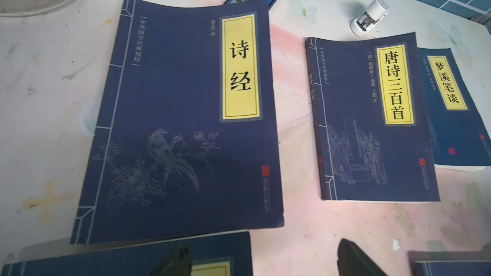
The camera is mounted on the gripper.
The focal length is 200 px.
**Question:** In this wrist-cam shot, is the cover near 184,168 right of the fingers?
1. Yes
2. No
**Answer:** 2

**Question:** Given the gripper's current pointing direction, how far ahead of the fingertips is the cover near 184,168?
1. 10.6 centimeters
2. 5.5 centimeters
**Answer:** 2

